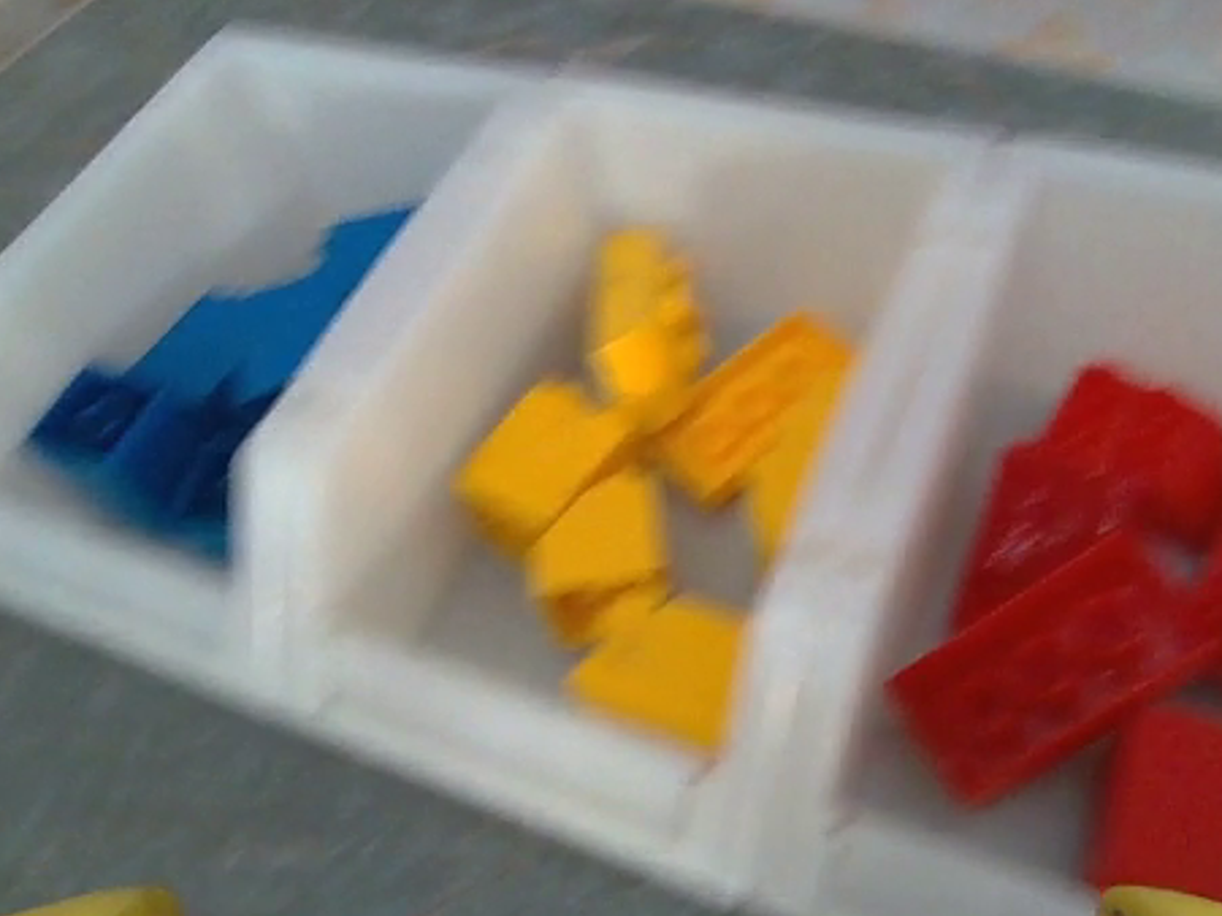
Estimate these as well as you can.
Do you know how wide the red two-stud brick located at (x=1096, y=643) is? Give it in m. That'd be about 0.034 m.
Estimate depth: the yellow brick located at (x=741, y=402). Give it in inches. The yellow brick located at (x=741, y=402) sits about 11.9 in away.
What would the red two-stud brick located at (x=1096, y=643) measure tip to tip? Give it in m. It comes to about 0.065 m.
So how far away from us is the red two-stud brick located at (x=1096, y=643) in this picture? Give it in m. I'd say 0.231 m.
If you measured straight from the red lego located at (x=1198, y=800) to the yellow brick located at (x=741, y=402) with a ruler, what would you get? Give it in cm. It's about 15.4 cm.
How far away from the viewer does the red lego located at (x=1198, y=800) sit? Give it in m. Somewhere near 0.208 m.
